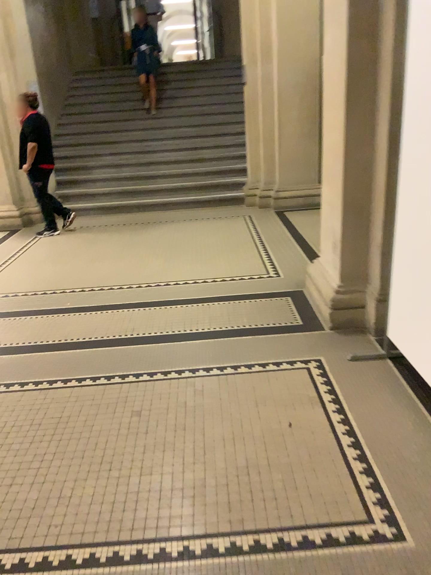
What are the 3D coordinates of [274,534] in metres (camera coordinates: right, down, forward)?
(0.20, 0.86, 1.63)

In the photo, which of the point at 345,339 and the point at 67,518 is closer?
the point at 67,518

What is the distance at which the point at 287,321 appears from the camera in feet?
10.5

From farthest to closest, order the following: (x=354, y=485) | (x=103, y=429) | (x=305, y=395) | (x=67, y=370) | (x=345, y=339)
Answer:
1. (x=345, y=339)
2. (x=67, y=370)
3. (x=305, y=395)
4. (x=103, y=429)
5. (x=354, y=485)

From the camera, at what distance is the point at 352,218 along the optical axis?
2.98 meters

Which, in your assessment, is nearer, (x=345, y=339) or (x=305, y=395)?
(x=305, y=395)

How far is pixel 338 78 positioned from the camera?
2.71 metres

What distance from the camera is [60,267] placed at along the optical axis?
4.47 metres

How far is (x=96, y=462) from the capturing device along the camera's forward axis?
204cm

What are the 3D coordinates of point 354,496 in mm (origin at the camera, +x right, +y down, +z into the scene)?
(516, 791, 1763)

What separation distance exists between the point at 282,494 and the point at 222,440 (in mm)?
400

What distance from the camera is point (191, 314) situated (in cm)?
338

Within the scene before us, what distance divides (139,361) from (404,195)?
1.68 m

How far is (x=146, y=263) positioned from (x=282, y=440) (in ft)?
9.02

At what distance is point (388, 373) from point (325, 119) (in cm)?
151

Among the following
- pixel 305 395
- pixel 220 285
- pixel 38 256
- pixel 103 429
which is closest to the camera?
pixel 103 429

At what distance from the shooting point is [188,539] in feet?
5.40

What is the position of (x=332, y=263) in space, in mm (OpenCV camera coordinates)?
(784, -123, 3193)

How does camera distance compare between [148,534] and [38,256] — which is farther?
[38,256]

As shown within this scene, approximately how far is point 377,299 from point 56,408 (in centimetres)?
191

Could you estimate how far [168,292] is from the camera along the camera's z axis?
3.79m

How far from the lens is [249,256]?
15.0ft

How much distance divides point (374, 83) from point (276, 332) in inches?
61.0
